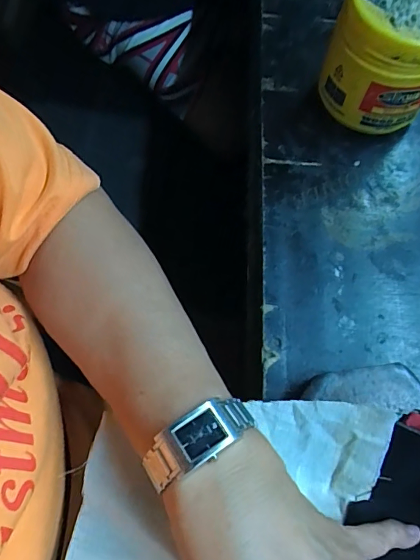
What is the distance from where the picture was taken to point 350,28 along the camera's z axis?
1.035ft

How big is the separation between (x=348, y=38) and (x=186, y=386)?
0.919ft

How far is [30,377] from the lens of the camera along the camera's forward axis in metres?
0.255

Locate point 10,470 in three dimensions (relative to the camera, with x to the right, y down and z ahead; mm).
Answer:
(-100, 96, 221)

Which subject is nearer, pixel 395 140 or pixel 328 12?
pixel 395 140

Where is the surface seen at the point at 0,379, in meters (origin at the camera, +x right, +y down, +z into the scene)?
(-0.096, 0.046, 0.202)

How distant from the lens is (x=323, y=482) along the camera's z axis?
0.250 meters

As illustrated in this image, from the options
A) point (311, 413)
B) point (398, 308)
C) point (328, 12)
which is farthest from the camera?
point (328, 12)

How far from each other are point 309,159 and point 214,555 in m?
0.303

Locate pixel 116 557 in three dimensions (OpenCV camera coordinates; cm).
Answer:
(-5.0, 15.0, 23.4)

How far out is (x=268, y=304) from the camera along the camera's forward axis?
32.1 centimetres

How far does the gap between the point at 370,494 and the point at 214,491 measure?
115 mm

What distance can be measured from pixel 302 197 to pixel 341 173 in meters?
0.042

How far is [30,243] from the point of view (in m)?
0.255

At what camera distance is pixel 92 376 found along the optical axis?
24.3 centimetres

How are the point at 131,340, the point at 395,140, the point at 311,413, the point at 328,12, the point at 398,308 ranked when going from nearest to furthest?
1. the point at 131,340
2. the point at 311,413
3. the point at 398,308
4. the point at 395,140
5. the point at 328,12

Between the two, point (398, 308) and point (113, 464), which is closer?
point (113, 464)

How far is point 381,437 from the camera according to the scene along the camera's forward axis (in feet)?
0.759

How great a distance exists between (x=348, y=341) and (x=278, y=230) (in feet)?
0.334

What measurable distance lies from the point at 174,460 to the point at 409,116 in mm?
325

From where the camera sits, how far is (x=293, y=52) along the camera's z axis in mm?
425

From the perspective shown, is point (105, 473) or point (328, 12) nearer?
point (105, 473)

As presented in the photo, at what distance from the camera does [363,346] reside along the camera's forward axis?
12.33 inches
